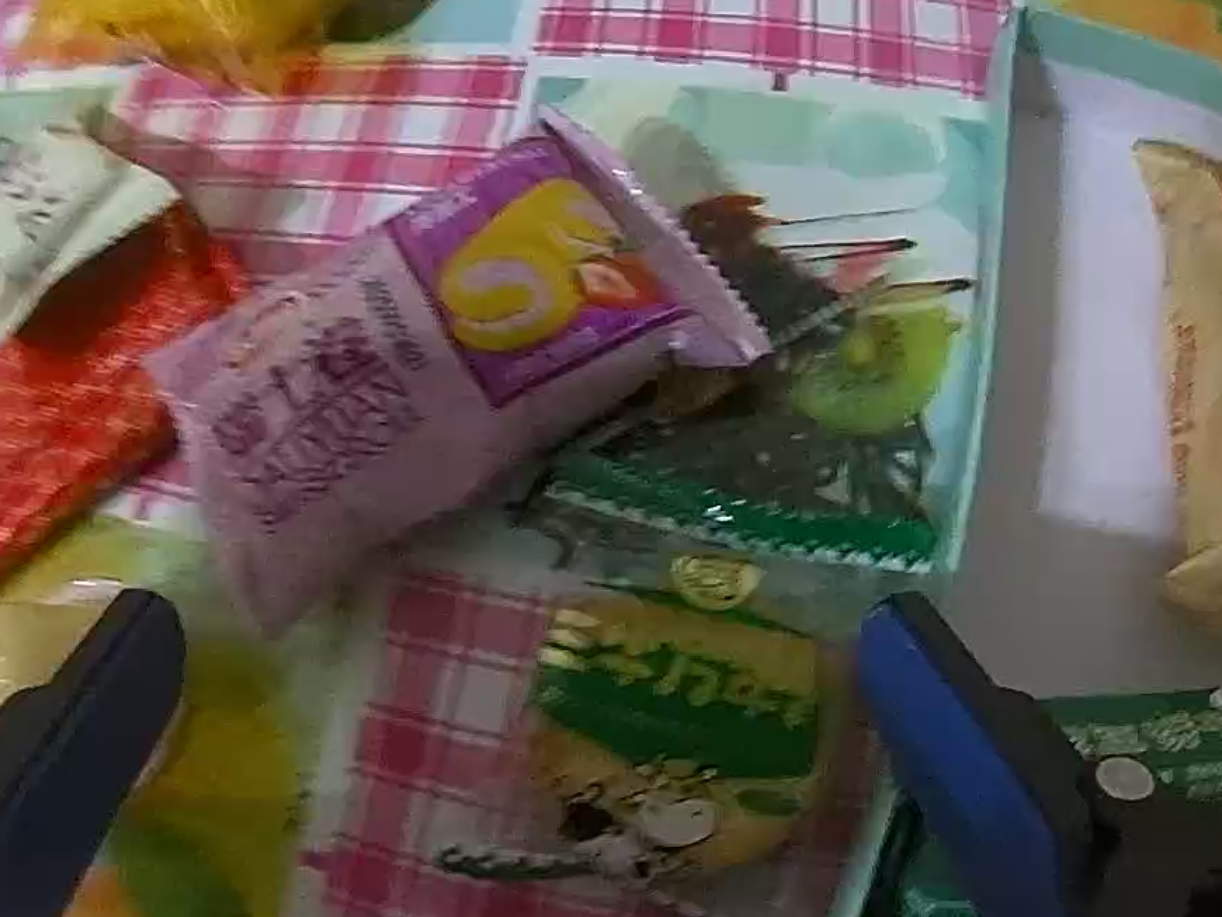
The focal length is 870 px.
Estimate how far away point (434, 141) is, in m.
0.205
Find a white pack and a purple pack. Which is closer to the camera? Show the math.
White pack: pixel (24, 218), depth ≈ 18.8 cm
Purple pack: pixel (445, 358), depth ≈ 14.3 cm
Comparison: 14.3 < 18.8
Closer: purple pack
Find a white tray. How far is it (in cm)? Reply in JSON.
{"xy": [1049, 344], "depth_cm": 15.2}
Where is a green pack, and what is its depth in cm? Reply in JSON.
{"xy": [1190, 751], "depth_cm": 8.7}
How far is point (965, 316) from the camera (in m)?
0.162
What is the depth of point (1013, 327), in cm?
15.4
